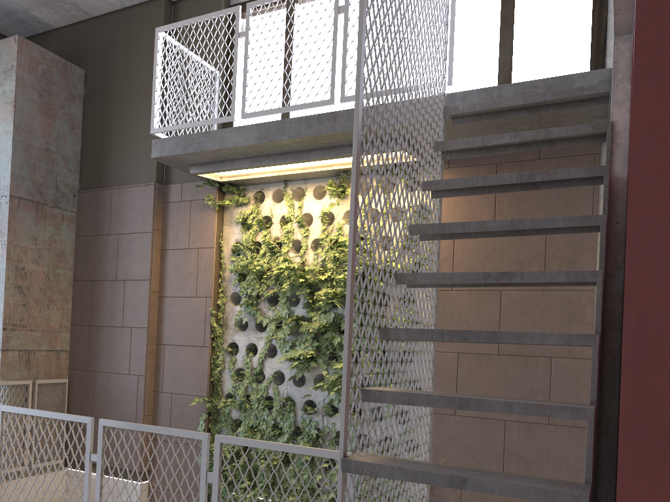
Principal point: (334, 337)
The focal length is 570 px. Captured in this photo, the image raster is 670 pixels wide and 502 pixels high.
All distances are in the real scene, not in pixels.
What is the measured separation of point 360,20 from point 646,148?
1.66m

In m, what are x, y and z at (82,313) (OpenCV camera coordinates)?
(-2.83, -0.27, 6.42)

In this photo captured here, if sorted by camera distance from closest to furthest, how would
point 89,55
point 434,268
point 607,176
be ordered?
point 607,176, point 434,268, point 89,55

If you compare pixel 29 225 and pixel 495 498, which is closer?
pixel 495 498

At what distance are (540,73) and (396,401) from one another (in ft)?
11.2

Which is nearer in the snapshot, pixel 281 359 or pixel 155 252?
pixel 281 359

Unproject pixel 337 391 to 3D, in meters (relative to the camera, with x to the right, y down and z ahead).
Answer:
(0.03, 0.49, 5.17)

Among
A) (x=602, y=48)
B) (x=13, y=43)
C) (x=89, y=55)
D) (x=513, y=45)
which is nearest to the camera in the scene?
(x=602, y=48)

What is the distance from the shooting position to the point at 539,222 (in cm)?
286

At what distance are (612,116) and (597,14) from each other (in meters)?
1.90

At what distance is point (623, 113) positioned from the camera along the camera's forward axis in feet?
10.0

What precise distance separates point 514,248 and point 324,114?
1761 millimetres

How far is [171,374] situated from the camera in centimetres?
598

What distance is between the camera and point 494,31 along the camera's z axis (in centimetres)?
475

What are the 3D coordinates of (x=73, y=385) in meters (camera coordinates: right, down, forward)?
(-2.94, 0.54, 6.45)

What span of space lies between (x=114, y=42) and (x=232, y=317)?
341 cm

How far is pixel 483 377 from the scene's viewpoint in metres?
4.50

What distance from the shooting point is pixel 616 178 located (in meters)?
3.06

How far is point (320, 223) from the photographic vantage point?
540cm

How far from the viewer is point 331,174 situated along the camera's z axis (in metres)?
5.29

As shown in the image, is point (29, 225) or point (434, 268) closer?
point (434, 268)

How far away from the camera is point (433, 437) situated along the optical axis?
4.66 meters

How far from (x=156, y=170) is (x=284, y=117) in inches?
58.7
